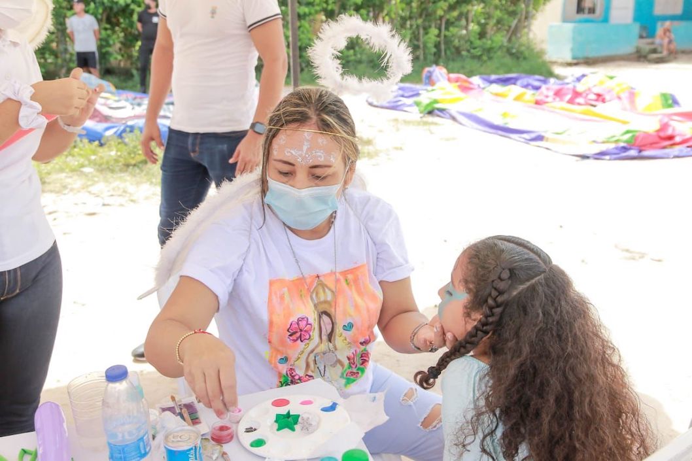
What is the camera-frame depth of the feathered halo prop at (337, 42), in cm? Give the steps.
Edges: (309, 58), (412, 58)
Physical size across the line of sight ≈ 34.6 cm
Size in pixels = 412 - 309 = 103 px
Focal length ≈ 640 px
Depth = focal length · physical size / size in pixels = 640 · 34.6 / 103 = 215.0 cm
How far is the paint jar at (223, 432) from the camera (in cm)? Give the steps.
Edges: (210, 432), (234, 432)
Physical size across the line of sight ≈ 5.0 cm
Size in pixels = 234 - 210 = 24 px
Depth = focal length · physical size / size in pixels = 640 · 5.0 / 24 = 133.3 cm
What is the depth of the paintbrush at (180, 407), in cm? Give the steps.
Edges: (171, 394), (189, 424)
Physical size across the line of sight ≈ 7.6 cm
Size in pixels = √((189 - 171)² + (424 - 394)²) = 35 px
Depth = focal length · physical size / size in pixels = 640 · 7.6 / 35 = 139.0 cm
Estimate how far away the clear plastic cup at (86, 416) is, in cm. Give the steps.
Edges: (88, 373), (89, 450)
Physical size across the line of sight ≈ 15.6 cm
Size in pixels = √((89 - 88)² + (450 - 373)²) = 77 px
Depth = focal length · physical size / size in pixels = 640 · 15.6 / 77 = 129.7 cm
